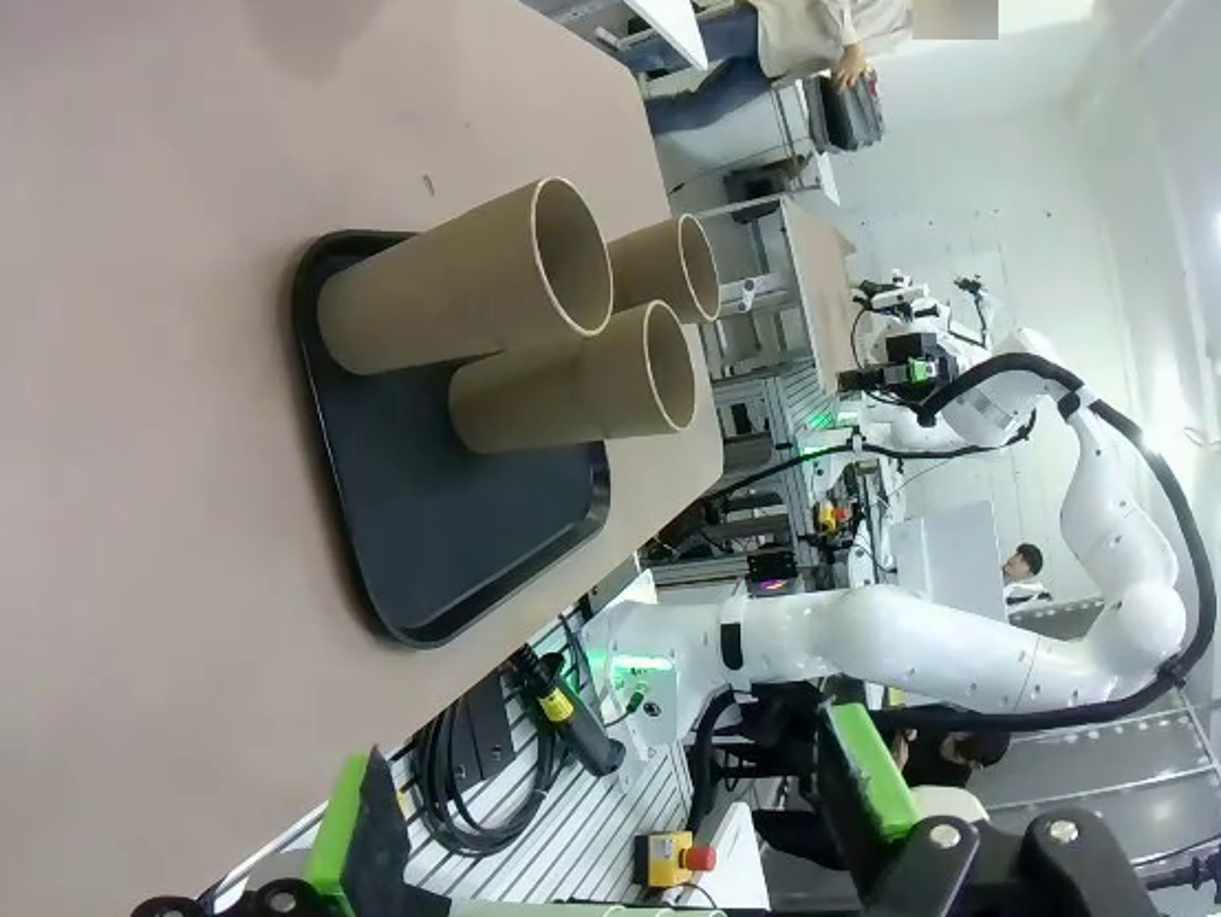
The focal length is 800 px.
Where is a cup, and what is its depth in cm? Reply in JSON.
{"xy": [512, 274], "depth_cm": 37.6}
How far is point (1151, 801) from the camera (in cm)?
281.4
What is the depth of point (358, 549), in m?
0.425
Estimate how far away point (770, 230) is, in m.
4.327
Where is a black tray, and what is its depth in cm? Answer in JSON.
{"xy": [448, 527], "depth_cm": 52.1}
